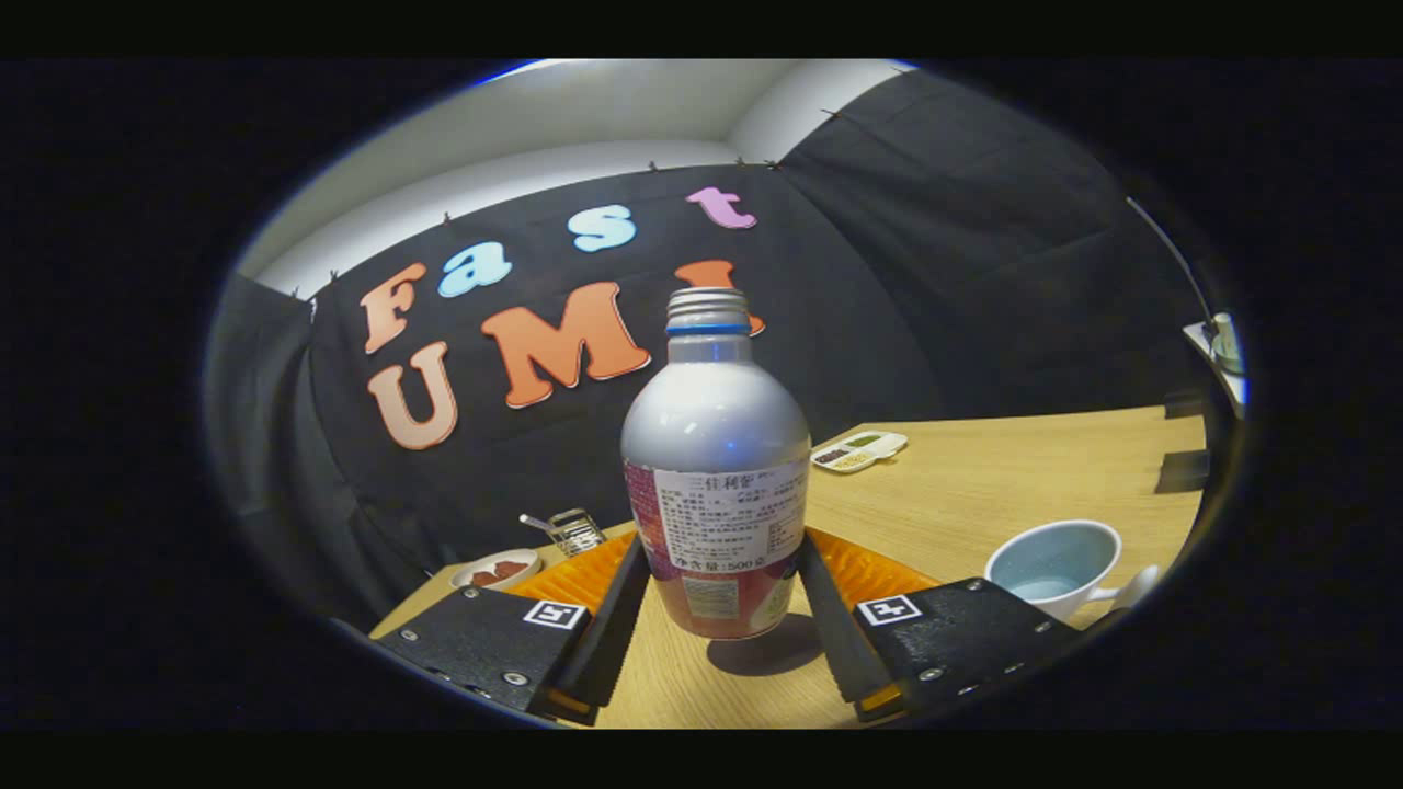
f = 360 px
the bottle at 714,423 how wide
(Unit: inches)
2.4 inches
